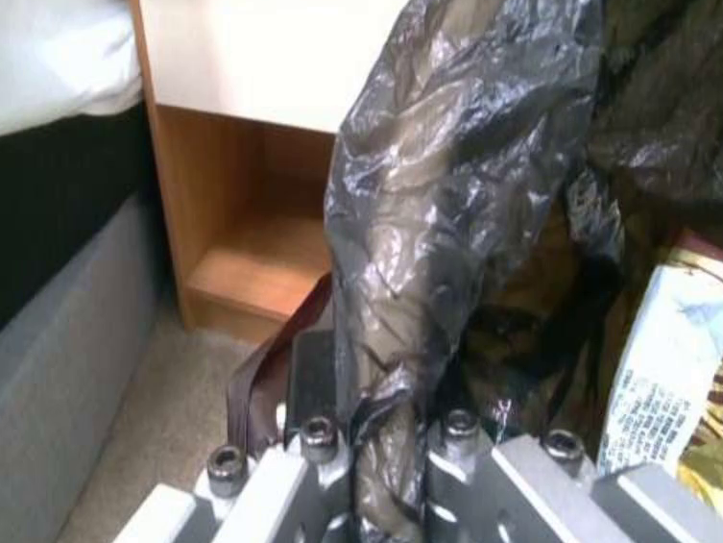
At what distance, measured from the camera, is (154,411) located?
581 mm

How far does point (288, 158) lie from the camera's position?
88.3 cm

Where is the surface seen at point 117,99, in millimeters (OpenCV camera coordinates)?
(-272, -144, 504)

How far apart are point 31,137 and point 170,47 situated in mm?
169

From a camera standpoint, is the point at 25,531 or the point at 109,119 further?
the point at 109,119

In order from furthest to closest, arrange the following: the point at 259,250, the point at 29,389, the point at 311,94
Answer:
the point at 259,250 > the point at 311,94 > the point at 29,389

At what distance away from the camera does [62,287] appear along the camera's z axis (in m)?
0.426

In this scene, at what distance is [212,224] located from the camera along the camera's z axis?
719 millimetres

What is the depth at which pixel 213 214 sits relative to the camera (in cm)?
71.6

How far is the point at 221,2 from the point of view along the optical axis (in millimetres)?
466

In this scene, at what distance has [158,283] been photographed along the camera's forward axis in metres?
0.639

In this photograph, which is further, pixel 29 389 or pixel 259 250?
pixel 259 250

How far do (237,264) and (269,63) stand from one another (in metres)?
0.281

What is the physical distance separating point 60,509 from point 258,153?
21.20 inches

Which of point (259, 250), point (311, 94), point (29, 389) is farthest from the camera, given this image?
point (259, 250)

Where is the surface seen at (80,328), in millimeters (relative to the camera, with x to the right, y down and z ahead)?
(-281, 42, 440)

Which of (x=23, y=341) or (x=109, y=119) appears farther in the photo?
(x=109, y=119)

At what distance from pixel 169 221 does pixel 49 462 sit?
278 millimetres

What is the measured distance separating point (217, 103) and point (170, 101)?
6.5 centimetres

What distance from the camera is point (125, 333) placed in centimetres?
51.7

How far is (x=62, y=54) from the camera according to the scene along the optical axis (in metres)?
0.418

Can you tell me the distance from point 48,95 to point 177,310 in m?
0.342

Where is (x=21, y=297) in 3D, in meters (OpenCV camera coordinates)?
(-0.301, 0.017, 0.386)
